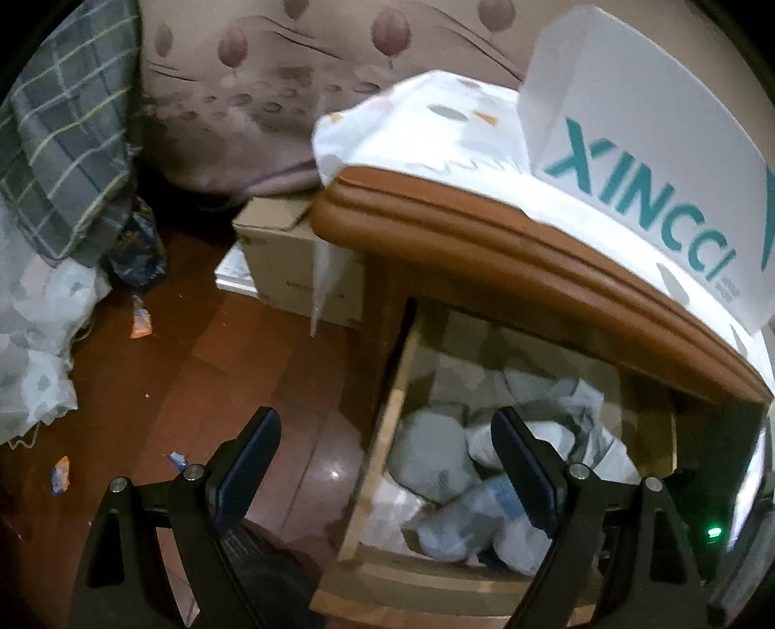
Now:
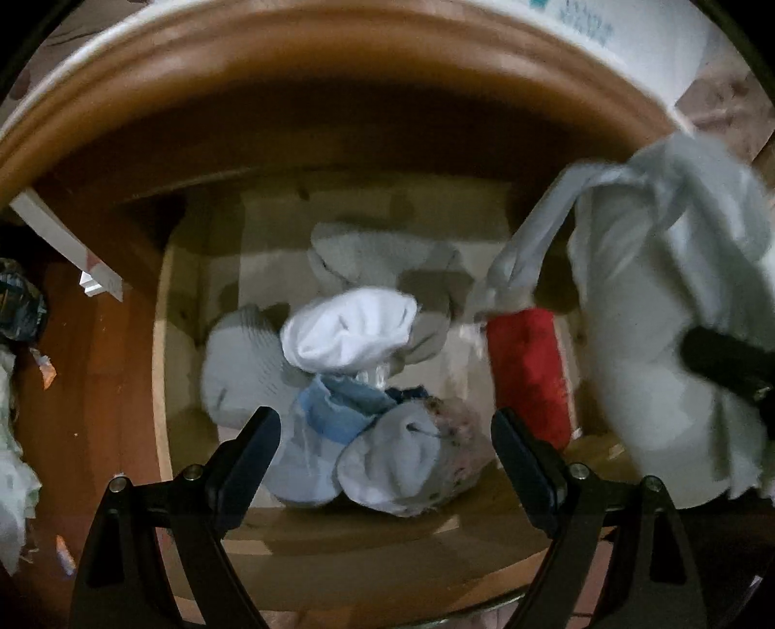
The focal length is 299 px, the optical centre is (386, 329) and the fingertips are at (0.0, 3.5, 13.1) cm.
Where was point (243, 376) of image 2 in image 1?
[437, 454]
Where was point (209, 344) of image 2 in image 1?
[417, 420]
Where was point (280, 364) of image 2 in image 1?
[463, 453]
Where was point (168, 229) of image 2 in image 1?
[411, 319]
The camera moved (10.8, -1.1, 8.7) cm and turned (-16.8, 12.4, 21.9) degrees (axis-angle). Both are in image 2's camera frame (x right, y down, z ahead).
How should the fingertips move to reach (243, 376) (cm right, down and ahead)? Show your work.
In image 1: (437, 454)
Lens distortion: too large to triangulate
Estimated depth: about 18.1 cm
Right of the camera: about -9.5 cm
Down from the camera: about 3.2 cm
Offset = (right, down, depth) - fingertips = (-9.5, 3.2, 18.1) - (0.0, 3.5, 13.1) = (-9.5, -0.3, 5.0) cm
Would closing now pinch that exact spot? no
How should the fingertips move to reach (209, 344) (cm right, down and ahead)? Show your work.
In image 1: (417, 420)
Lens distortion: too large to triangulate
Estimated depth: about 18.2 cm
Right of the camera: about -12.3 cm
Down from the camera: about 1.1 cm
Offset = (right, down, depth) - fingertips = (-12.3, 1.1, 18.2) - (0.0, 3.5, 13.1) = (-12.3, -2.4, 5.1) cm
Would closing now pinch that exact spot? no
